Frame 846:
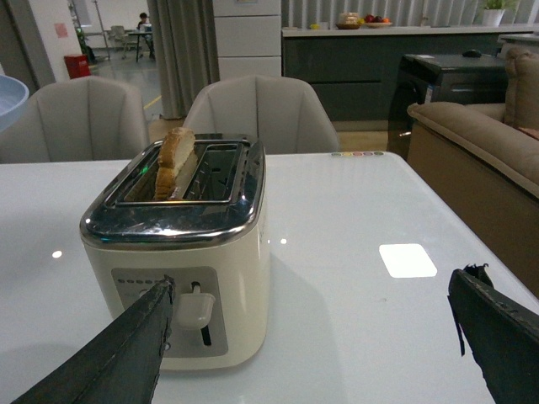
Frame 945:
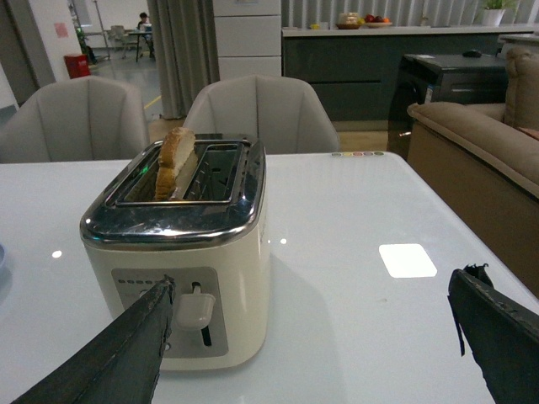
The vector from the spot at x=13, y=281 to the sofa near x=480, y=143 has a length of 1378 mm.
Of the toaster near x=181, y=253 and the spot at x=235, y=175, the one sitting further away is the spot at x=235, y=175.
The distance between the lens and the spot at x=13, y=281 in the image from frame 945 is 486 mm.
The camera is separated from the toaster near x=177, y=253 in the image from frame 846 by 249 mm.
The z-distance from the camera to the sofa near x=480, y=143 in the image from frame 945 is 1195 mm.
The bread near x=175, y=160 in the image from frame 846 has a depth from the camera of 329 mm.
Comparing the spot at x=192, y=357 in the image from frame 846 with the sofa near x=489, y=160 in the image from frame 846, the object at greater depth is the sofa near x=489, y=160 in the image from frame 846.
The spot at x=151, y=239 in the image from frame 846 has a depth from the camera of 248 mm.
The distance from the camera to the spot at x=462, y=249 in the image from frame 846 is 530 mm.
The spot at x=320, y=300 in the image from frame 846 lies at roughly 443 mm from the camera.
